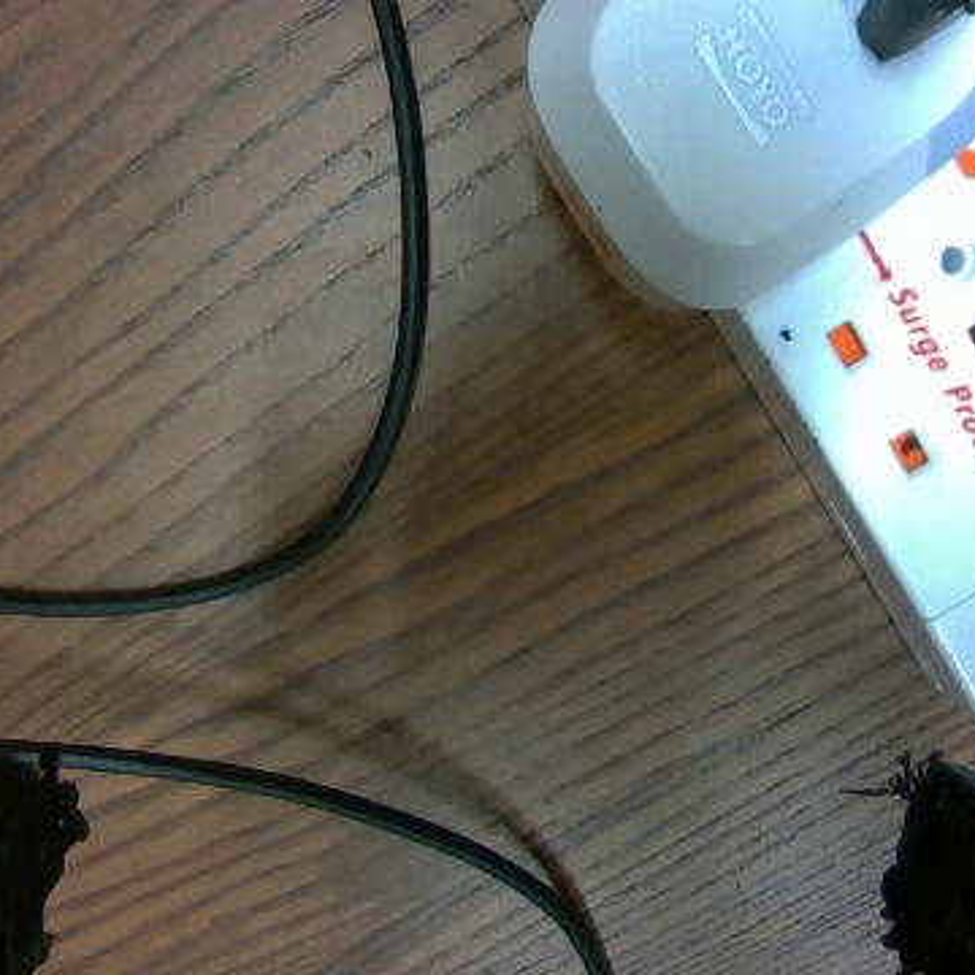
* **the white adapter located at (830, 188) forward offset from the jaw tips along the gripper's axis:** 0.047 m
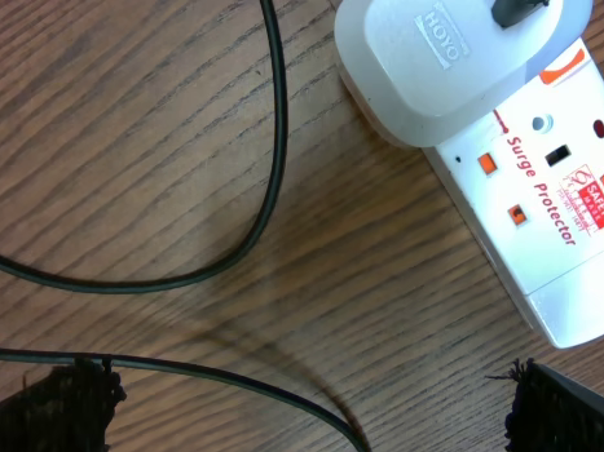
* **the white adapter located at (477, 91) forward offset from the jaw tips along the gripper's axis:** 0.046 m
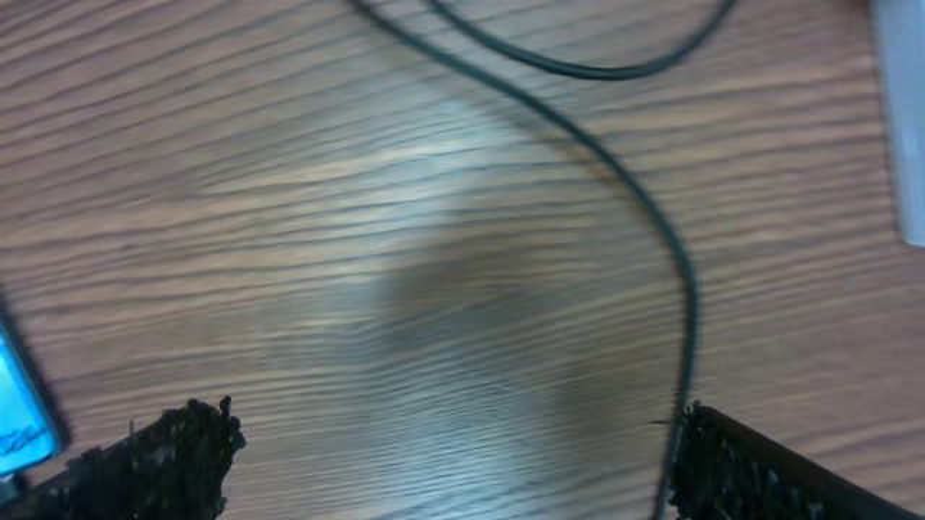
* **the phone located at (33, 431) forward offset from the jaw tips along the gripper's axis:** 0.090 m
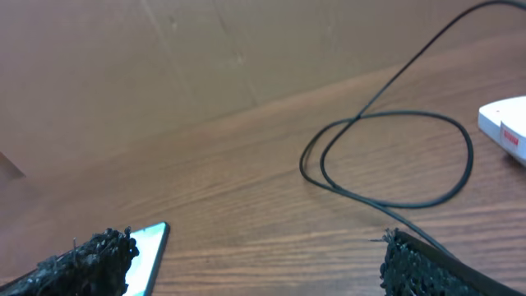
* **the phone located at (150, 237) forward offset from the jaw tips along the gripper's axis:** 0.203 m
